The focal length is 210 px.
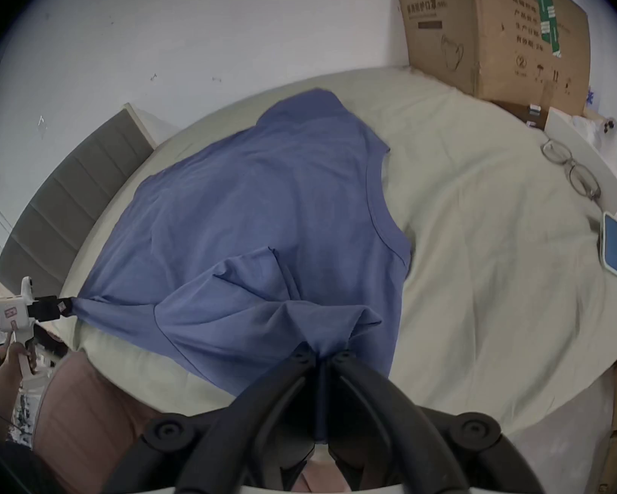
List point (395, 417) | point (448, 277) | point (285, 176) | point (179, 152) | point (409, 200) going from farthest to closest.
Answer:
point (179, 152) > point (285, 176) > point (409, 200) > point (448, 277) > point (395, 417)

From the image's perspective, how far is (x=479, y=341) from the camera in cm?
11.3

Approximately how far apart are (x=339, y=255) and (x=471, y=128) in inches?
13.38

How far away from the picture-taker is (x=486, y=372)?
0.325ft

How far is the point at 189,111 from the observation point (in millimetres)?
935

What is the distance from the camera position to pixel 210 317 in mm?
179

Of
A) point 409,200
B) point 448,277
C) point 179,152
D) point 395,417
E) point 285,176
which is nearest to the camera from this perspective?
point 395,417

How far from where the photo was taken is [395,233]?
0.18 m

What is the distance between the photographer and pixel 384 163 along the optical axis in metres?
0.25

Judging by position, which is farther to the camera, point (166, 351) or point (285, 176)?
point (285, 176)

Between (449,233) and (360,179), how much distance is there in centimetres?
11.4

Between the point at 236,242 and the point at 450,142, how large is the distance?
1.063 feet

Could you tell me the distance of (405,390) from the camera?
0.372 feet

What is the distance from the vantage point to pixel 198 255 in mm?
237

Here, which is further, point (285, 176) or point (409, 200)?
point (285, 176)

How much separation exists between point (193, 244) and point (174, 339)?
12.2 cm

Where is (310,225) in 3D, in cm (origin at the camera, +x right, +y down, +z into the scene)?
(0.1, -2.2, 21.3)

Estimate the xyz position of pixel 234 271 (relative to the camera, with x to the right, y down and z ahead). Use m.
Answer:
(-0.068, 0.022, 0.191)

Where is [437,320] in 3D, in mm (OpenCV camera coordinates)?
(95, 54, 134)

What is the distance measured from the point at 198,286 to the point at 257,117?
539 mm

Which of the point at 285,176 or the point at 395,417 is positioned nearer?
the point at 395,417

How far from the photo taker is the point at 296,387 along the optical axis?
0.07m

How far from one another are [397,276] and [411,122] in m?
0.30
